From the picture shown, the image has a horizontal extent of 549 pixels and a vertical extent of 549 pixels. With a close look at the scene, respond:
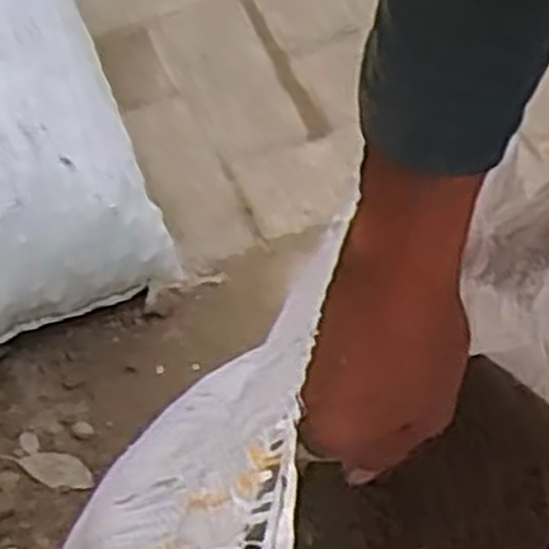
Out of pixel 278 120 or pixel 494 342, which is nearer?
pixel 494 342

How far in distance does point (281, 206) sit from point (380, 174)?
0.603 meters

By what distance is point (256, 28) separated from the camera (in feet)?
3.582

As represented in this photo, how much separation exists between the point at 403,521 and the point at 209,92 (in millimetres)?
643

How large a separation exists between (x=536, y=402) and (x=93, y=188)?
1.437ft

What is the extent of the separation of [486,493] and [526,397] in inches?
2.65

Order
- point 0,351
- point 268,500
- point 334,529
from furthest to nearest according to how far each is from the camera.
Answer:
point 0,351, point 334,529, point 268,500

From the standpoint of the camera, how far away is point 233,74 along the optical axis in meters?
1.068

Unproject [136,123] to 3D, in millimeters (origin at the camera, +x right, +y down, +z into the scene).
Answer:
(-145, -159, 1036)

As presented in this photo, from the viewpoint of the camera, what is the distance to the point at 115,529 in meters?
0.402

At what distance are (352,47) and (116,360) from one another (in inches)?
16.74

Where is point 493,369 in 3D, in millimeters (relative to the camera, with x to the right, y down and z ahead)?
(127, 55, 584)

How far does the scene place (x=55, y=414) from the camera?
34.66 inches

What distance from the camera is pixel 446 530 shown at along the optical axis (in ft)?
1.722

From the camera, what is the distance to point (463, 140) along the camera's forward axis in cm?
39.5

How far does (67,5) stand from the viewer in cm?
94.6

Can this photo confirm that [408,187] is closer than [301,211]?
Yes

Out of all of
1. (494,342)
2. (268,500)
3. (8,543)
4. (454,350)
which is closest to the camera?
(268,500)

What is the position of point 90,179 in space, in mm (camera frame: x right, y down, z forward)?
(-160, -83, 854)

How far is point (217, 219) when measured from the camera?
3.240 feet

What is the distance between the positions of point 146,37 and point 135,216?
28.6 centimetres

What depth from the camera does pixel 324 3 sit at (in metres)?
1.098

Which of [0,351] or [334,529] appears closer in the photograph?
[334,529]
